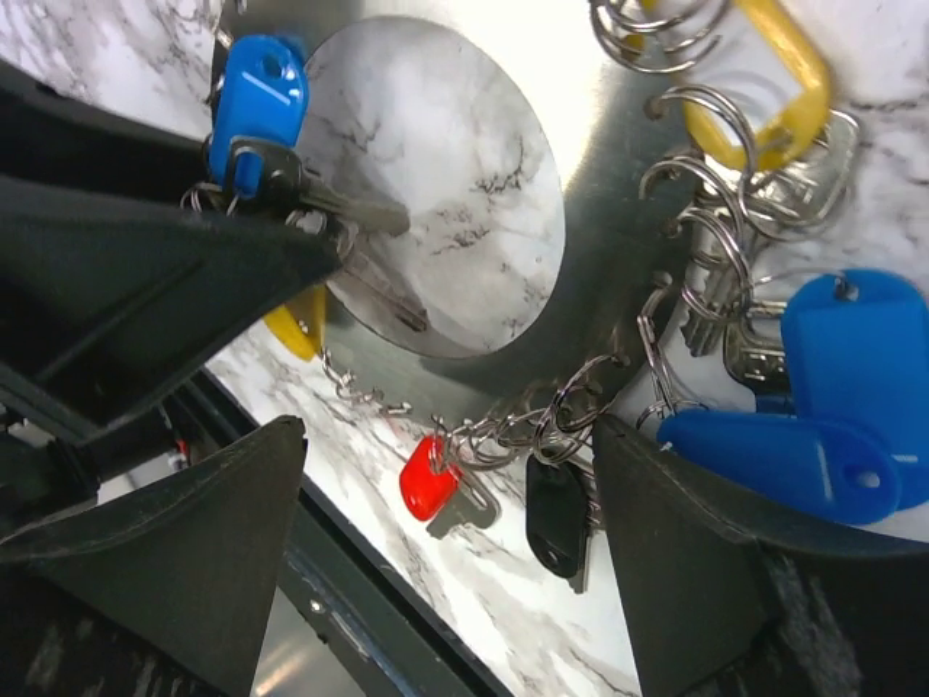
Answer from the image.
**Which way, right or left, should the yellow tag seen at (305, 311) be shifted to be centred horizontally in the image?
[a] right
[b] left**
[a]

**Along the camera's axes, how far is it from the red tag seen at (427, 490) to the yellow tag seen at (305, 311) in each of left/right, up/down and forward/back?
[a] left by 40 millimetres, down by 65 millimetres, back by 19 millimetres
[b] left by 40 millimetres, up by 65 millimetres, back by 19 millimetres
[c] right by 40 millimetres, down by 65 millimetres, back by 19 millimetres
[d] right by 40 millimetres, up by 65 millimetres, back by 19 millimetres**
[b]

